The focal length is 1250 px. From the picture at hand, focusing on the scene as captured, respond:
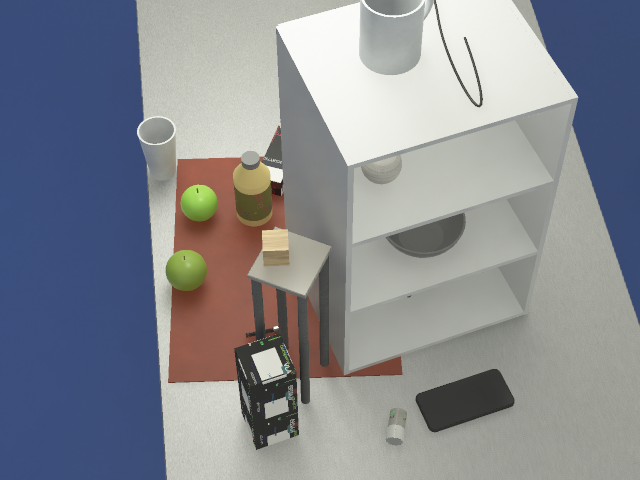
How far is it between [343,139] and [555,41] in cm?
187.8

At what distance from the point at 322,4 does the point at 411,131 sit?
938 millimetres

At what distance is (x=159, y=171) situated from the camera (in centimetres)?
215.4

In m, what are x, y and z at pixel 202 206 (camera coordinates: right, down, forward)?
(-0.196, -0.056, 2.079)

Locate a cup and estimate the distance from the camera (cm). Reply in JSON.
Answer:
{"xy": [159, 146], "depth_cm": 209.2}

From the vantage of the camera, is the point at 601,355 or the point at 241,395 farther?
the point at 601,355

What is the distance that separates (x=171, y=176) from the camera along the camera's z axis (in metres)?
2.18

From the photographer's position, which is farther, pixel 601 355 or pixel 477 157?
pixel 601 355

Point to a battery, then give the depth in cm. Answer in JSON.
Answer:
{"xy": [396, 426], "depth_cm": 186.0}

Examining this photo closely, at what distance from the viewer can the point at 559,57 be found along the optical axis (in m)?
3.26

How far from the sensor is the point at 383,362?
195.3 centimetres

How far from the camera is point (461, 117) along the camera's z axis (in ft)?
5.19

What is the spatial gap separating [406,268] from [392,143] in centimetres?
33.6

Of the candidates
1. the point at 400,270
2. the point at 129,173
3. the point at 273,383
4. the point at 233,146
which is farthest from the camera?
the point at 129,173

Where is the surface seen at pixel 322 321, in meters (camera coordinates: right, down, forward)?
(0.004, 0.120, 1.845)

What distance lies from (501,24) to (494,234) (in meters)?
0.35

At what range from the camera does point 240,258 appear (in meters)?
2.07

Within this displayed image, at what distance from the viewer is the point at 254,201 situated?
206.0cm

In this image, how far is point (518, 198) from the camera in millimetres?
1876
